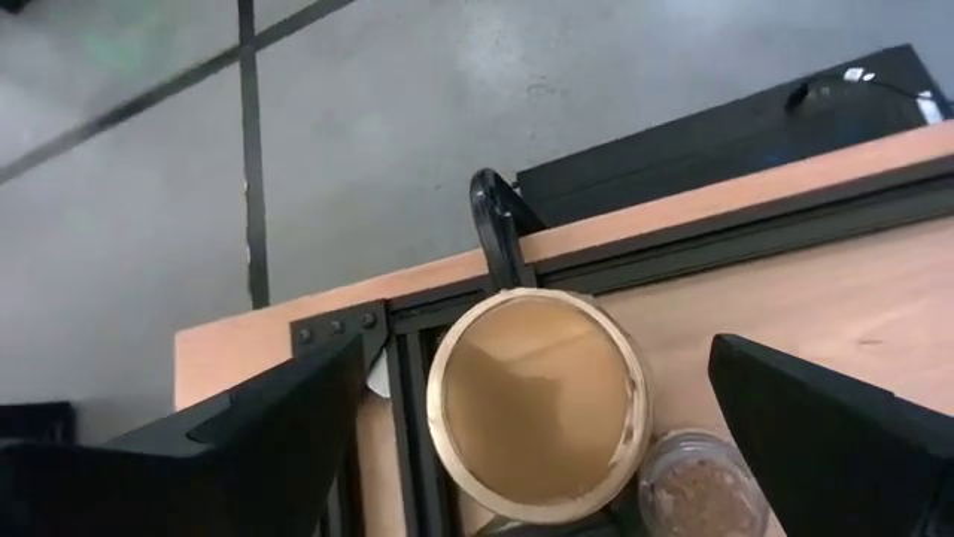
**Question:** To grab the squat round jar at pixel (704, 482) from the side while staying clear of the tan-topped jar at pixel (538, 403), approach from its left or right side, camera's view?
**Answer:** right

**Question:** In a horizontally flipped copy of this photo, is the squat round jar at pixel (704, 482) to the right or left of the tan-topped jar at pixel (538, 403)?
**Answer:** left

